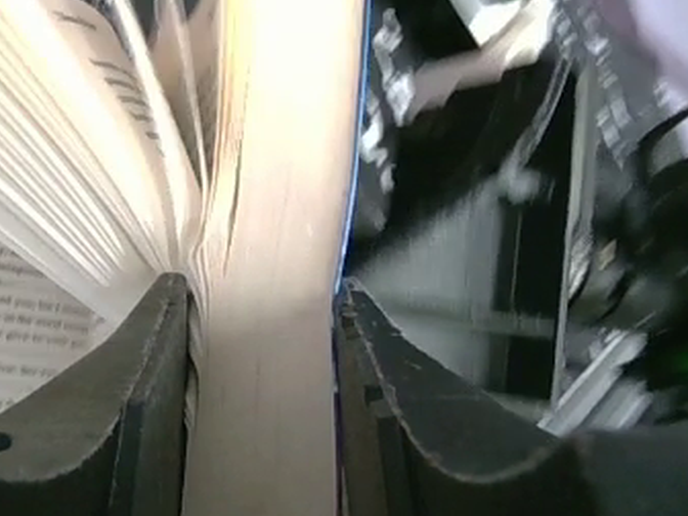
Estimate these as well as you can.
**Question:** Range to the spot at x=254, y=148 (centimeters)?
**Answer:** 14.2 cm.

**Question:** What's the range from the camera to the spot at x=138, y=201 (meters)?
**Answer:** 0.143 m.

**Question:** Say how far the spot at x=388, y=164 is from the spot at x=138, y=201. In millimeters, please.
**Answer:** 272 mm.

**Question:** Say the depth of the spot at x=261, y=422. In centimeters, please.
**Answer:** 12.9 cm.

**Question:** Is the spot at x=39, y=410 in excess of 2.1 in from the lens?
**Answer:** Yep.

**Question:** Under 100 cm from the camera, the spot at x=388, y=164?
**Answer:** Yep.

